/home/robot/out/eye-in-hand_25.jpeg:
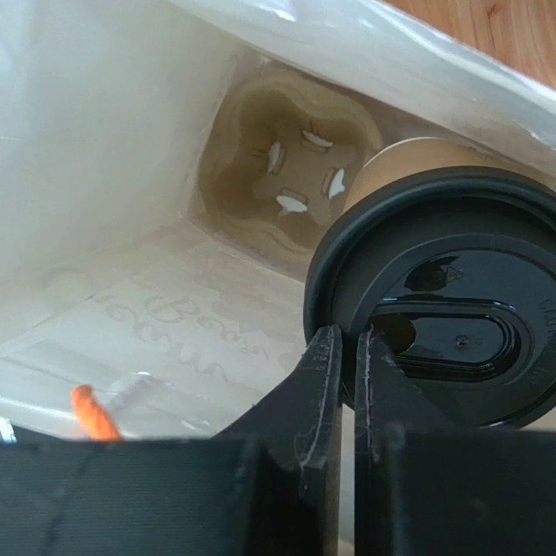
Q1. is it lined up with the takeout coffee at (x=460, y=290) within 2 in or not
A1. Yes.

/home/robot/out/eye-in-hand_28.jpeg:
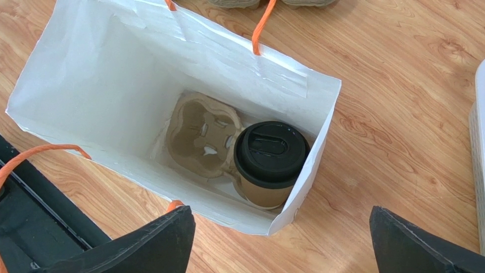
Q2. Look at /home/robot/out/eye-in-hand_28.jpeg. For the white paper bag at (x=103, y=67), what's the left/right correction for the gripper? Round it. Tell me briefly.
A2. 6 in left or so.

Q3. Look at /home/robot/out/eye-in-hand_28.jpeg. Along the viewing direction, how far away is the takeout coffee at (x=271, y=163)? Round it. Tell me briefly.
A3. 14 in from the camera.

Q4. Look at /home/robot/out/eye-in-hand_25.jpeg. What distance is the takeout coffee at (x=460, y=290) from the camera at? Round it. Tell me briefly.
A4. The takeout coffee at (x=460, y=290) sits about 5 in away.

